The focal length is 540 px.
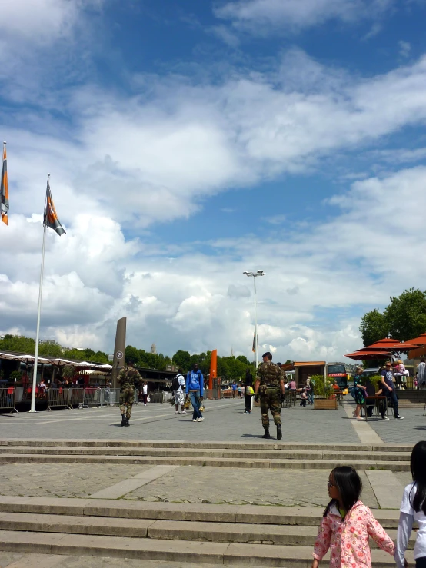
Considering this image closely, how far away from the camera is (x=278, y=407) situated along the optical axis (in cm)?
1106

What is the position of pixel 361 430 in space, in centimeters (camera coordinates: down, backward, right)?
(334, -1240, 339)

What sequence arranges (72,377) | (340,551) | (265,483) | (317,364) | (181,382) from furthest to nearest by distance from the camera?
(72,377), (317,364), (181,382), (265,483), (340,551)

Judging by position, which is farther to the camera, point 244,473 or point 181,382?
point 181,382

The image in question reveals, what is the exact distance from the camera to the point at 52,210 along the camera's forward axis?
2352 centimetres

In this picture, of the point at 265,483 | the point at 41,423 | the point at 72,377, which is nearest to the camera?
the point at 265,483

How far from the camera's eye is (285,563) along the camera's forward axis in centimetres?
507

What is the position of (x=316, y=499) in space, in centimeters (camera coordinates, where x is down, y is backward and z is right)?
(262, -660, 126)

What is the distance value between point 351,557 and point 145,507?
3524 mm

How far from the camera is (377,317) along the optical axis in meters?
75.7

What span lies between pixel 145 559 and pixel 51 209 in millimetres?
20164

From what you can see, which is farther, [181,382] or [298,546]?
[181,382]

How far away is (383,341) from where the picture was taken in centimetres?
2430

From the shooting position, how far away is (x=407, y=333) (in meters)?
65.5

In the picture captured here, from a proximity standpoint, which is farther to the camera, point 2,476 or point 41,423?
point 41,423

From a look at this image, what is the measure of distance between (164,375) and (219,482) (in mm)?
62184

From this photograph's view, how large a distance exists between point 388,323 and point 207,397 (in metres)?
36.6

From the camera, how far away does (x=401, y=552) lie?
3133mm

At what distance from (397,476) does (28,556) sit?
5.25 meters

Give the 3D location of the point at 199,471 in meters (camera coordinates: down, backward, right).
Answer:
(2.93, -8.47, -0.21)

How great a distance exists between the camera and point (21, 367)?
3909cm

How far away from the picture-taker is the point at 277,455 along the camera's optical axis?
922cm

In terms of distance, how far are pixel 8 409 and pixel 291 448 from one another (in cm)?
1498
